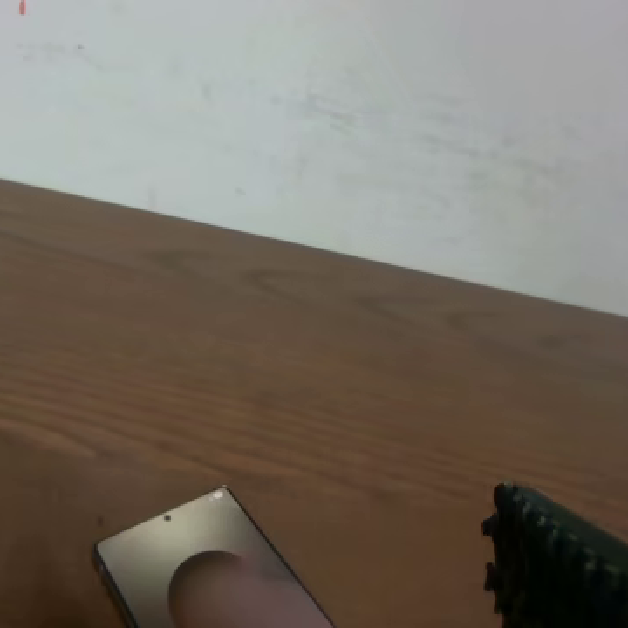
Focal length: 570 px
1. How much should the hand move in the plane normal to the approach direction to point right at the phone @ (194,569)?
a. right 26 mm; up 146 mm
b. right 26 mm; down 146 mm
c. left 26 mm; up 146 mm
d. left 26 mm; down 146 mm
d
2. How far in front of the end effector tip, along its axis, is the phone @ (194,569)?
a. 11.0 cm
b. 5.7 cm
a
